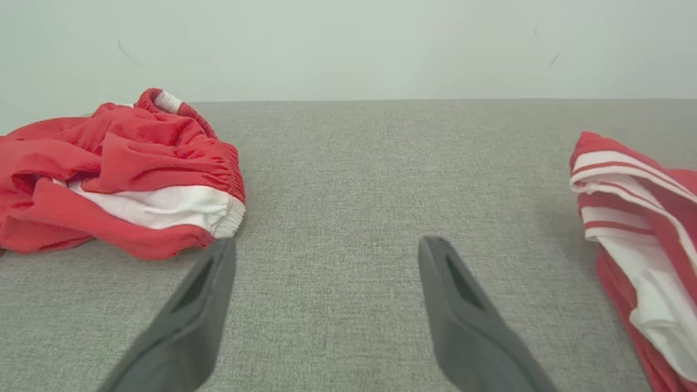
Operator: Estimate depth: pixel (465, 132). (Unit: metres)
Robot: 0.381
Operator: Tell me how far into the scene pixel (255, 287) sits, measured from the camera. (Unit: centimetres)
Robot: 23.2
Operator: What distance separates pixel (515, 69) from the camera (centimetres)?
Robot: 63.3
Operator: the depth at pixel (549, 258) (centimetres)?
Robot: 24.7
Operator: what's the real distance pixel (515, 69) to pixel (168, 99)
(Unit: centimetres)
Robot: 46.7
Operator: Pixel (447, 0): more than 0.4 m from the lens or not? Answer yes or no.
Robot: yes
